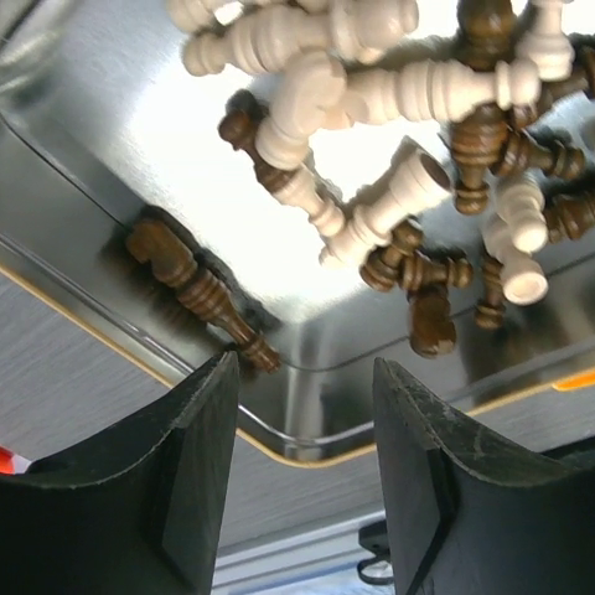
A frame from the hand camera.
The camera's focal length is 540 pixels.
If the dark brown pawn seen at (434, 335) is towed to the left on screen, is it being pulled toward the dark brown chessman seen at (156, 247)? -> yes
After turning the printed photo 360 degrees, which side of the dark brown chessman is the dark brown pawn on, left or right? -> right
